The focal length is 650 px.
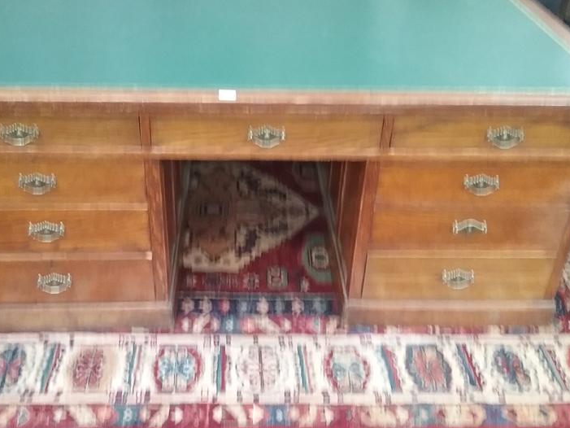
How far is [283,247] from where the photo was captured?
200 centimetres

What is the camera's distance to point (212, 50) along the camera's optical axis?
145cm

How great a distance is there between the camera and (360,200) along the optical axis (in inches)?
59.0

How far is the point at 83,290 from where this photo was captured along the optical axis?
160cm

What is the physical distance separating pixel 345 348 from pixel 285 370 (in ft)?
0.56

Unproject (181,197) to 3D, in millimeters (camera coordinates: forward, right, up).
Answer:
(1955, -310, 50)

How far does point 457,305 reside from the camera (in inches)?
67.2

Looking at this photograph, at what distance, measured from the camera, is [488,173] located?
1462 mm

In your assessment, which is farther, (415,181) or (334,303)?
(334,303)

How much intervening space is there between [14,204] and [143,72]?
1.38 feet

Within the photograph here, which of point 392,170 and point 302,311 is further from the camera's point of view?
point 302,311

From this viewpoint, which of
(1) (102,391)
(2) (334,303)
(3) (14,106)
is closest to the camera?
(3) (14,106)

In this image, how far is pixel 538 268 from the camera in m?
1.65

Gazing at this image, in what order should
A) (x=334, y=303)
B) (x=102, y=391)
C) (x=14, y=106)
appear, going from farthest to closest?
(x=334, y=303) > (x=102, y=391) > (x=14, y=106)

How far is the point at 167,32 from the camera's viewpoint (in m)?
1.53

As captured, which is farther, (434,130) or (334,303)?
(334,303)

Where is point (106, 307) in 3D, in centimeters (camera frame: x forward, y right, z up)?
(163, -45, -24)

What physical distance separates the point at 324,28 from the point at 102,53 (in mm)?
537

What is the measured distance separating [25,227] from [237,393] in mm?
618

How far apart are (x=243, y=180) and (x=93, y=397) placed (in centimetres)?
102

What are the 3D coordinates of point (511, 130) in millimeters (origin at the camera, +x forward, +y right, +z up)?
(1379, 474, 174)

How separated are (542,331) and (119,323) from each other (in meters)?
1.11

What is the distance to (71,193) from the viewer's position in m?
1.43
